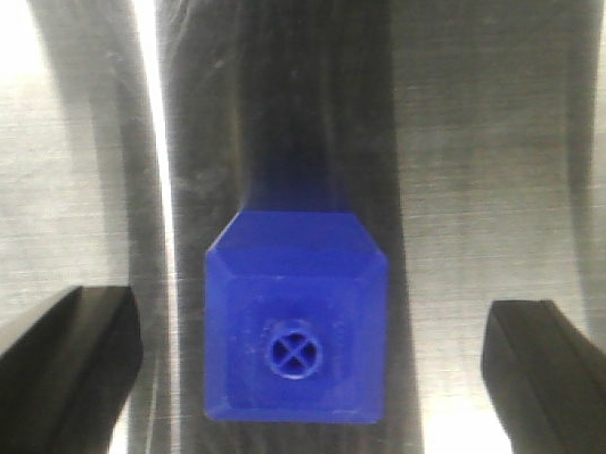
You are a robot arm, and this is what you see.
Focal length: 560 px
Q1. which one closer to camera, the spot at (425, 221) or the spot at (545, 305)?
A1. spot at (545, 305)

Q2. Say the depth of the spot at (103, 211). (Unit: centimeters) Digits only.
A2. 20.7

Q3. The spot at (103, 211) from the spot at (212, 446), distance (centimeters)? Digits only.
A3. 10.0

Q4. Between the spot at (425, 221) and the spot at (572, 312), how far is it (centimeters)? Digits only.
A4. 6.6

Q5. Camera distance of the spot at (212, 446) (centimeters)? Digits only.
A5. 22.1

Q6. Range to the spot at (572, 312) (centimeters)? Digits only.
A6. 21.7

